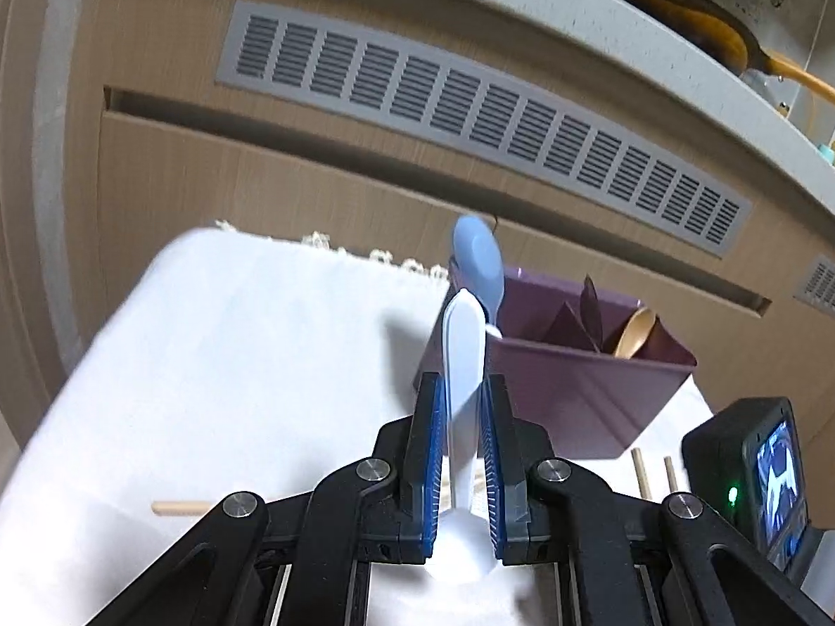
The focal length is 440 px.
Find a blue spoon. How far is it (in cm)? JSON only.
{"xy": [477, 251], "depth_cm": 27.1}
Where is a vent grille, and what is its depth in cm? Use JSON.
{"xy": [479, 119], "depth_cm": 36.4}
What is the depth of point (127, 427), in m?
0.180
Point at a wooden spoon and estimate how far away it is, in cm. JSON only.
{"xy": [634, 332], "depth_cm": 32.5}
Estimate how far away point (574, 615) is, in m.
0.046
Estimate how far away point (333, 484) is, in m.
0.073
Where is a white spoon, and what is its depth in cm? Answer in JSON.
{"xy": [465, 351], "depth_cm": 12.5}
